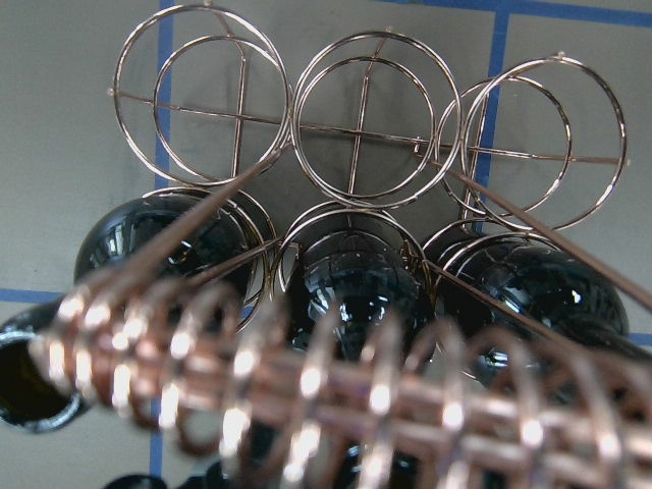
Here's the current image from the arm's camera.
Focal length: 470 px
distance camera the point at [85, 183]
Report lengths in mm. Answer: 351 mm
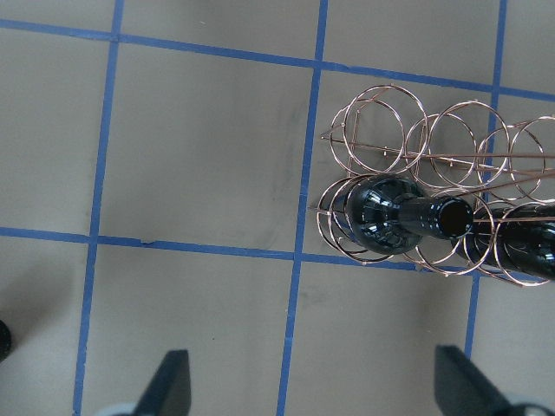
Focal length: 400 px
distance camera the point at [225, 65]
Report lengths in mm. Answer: 486 mm
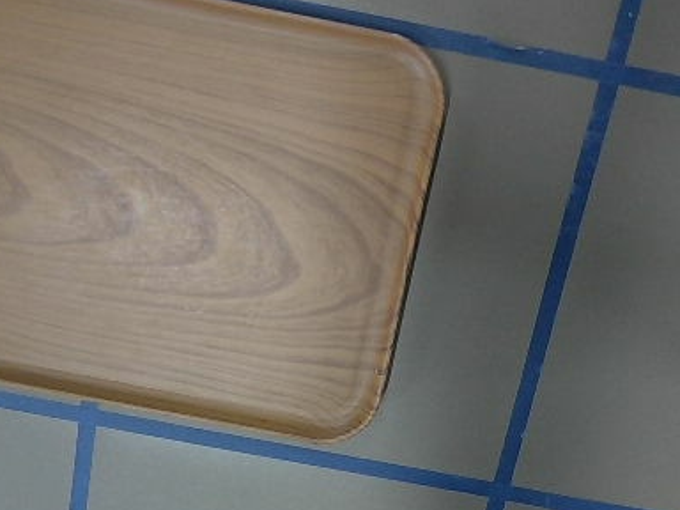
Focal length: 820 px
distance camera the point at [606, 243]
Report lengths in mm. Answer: 441 mm
